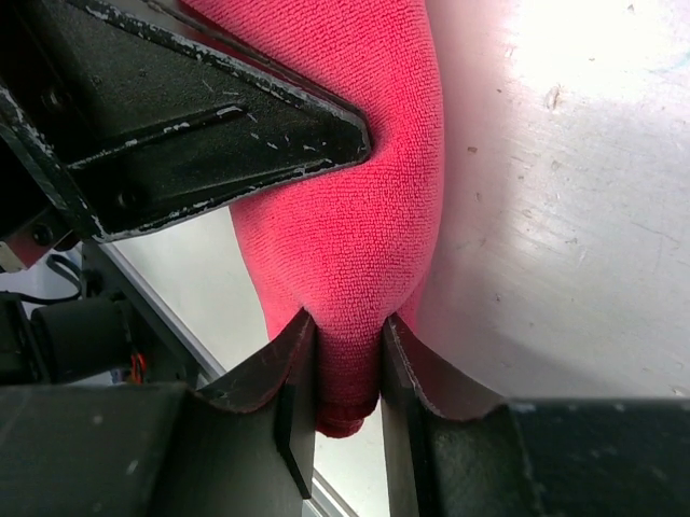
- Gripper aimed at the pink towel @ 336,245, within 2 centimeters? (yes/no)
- No.
